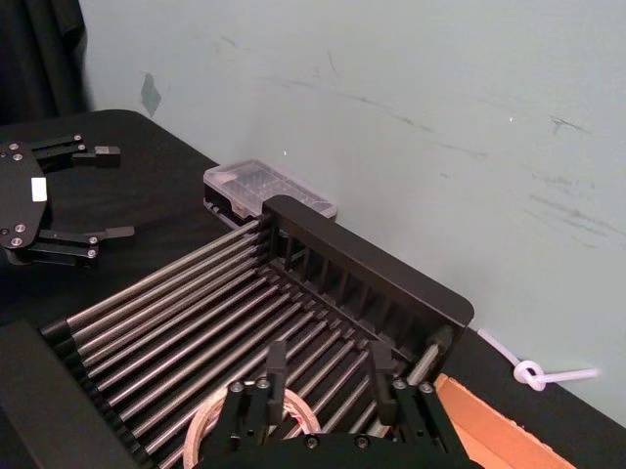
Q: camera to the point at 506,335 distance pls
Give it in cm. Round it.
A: That's 38 cm.
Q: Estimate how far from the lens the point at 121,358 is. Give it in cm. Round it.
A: 31 cm from the camera.
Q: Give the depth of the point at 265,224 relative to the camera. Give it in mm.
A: About 384 mm from the camera.
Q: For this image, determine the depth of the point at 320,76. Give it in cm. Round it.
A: The point at 320,76 sits about 42 cm away.
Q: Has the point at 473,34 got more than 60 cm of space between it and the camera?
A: No.
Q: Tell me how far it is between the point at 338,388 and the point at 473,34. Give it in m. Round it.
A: approx 0.30 m
